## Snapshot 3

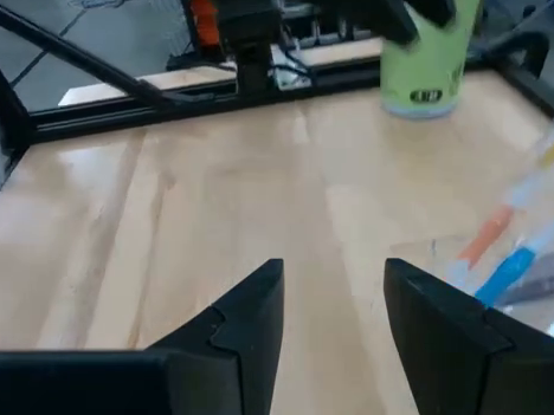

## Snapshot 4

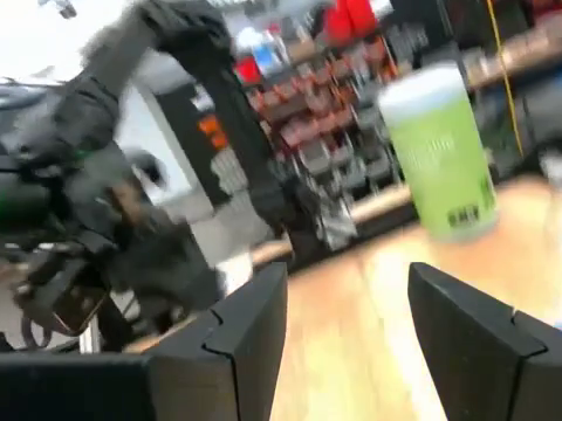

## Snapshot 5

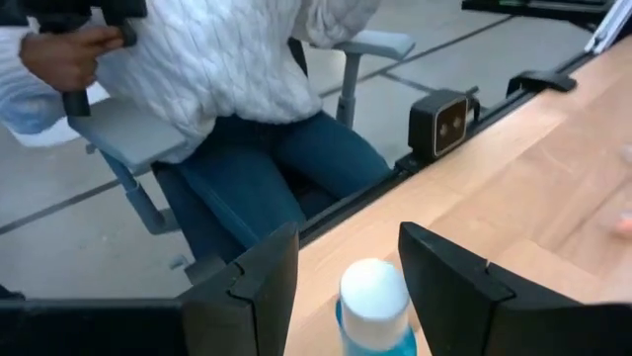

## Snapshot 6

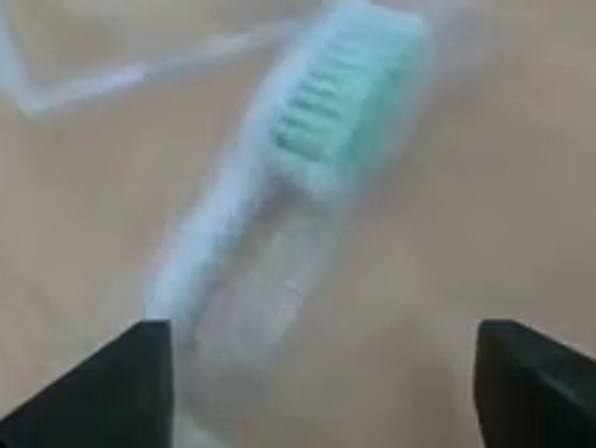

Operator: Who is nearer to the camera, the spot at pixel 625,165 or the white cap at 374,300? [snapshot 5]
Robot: white cap at 374,300
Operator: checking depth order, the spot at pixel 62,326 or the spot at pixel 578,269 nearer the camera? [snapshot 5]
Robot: spot at pixel 62,326
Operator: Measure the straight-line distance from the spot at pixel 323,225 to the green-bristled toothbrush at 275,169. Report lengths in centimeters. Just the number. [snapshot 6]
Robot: 1.1
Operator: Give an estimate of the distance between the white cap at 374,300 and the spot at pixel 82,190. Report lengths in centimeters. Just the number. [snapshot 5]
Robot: 168.5
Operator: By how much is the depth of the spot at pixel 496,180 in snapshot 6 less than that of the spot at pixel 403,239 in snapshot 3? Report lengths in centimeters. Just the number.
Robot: 22.4
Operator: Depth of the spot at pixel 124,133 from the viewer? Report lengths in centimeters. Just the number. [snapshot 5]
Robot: 48.4
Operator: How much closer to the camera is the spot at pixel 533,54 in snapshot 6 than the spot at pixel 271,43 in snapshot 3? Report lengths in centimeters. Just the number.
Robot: 39.4
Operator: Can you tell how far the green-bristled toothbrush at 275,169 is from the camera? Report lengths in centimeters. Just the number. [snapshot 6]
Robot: 13.4
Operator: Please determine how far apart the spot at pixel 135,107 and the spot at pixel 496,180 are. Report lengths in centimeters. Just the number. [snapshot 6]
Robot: 5.6
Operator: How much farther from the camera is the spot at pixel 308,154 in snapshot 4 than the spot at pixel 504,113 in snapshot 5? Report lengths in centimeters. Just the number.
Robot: 182.8
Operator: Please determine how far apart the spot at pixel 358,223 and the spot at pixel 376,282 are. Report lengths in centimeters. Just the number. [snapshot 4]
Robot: 16.4
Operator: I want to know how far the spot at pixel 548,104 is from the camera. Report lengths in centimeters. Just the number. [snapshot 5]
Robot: 33.5
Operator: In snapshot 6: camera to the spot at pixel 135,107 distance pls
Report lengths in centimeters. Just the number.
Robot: 13.7
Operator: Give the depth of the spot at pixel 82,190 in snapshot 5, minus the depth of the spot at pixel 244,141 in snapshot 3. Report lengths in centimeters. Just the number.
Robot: 88.4
